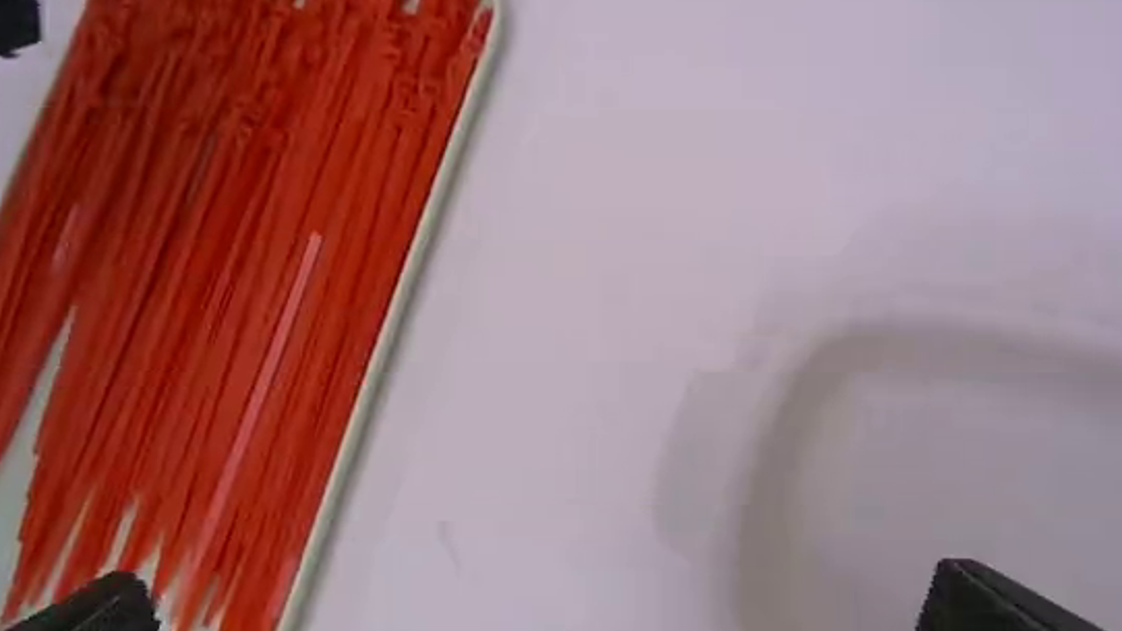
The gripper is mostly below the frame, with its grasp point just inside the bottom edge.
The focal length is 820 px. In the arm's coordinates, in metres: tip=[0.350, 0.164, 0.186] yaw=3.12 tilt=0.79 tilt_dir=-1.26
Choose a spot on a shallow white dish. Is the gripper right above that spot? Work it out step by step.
Shallow white dish: at (1029, 452)
Going straight down, the gripper lands at: (731, 571)
Offset right in the picture ≈ 0.102 m
Offset up in the picture ≈ 0.038 m
Picture right, in the arm's axes = (cos(yaw), sin(yaw)) = (cos(3.12), sin(3.12)) = (-1.000, 0.022)
Picture up, in the arm's axes = (-sin(yaw), cos(yaw)) = (-0.022, -1.000)
Move = offset right × picture right + offset up × picture up = 0.102 × (-1.000, 0.022) + 0.038 × (-0.022, -1.000) = (-0.103, -0.036) m
Goal = tip + move = (0.350, 0.164) + (-0.103, -0.036) = (0.247, 0.128) m
Distance to move = √((-0.103)² + (-0.036)²) = 0.109 m
Lined up (within 0.02 m)? 0.109 ≥ 0.02, so no
